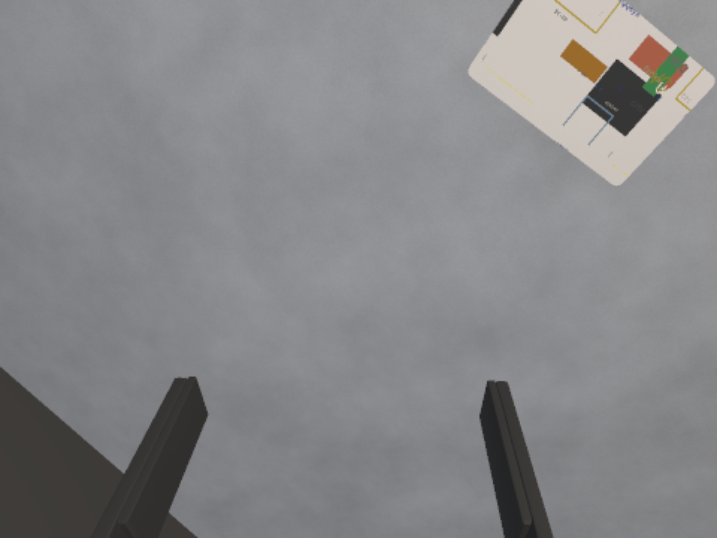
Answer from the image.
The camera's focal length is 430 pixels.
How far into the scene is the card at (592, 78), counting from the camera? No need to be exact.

7 in.

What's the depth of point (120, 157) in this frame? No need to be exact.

9 in.

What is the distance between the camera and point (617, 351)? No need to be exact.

9 in.

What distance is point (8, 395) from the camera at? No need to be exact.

16 in.

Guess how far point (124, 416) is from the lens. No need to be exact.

12 in.

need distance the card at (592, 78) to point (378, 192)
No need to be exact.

4 in.

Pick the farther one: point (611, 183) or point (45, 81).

Point (45, 81).

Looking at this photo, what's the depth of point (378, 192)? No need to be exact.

8 in.

